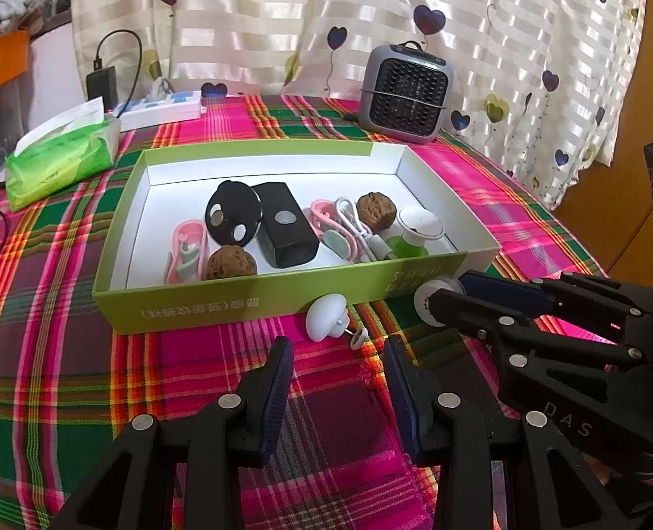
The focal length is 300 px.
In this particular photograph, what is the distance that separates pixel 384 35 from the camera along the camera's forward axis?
415mm

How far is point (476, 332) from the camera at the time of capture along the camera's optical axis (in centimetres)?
12.4

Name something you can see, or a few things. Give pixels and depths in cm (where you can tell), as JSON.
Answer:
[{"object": "white mushroom-shaped knob", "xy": [326, 322], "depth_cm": 13.6}, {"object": "white power strip", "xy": [161, 109], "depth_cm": 31.4}, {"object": "green tissue pack", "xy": [60, 160]}, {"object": "small white roll", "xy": [424, 304], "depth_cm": 16.0}, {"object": "grey mini heater", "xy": [406, 92], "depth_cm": 33.4}, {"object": "green box", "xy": [241, 307], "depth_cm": 13.9}]

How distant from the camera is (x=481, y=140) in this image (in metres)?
0.620

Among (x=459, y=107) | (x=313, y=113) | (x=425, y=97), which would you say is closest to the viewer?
(x=425, y=97)

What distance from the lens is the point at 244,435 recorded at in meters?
0.068

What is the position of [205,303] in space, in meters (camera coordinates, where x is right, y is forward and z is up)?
(-0.055, 0.128, -0.017)

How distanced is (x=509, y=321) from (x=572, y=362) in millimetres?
35

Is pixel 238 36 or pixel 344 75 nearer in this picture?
pixel 238 36

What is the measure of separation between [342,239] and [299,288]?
0.059m

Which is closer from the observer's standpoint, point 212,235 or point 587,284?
point 587,284

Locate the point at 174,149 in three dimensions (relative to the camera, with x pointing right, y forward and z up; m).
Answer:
(-0.122, 0.204, 0.092)

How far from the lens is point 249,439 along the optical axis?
0.220ft

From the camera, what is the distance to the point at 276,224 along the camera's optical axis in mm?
175

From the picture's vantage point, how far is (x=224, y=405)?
0.075 meters

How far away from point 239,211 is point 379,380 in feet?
0.415

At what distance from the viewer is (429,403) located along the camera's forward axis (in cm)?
7.6

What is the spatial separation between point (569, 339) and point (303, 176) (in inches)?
9.24
